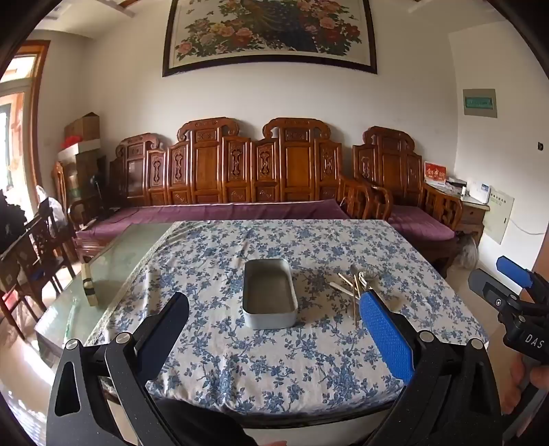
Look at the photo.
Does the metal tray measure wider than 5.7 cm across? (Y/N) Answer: Y
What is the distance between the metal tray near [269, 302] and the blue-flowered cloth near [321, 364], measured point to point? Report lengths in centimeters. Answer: 21
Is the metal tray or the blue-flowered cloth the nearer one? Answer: blue-flowered cloth
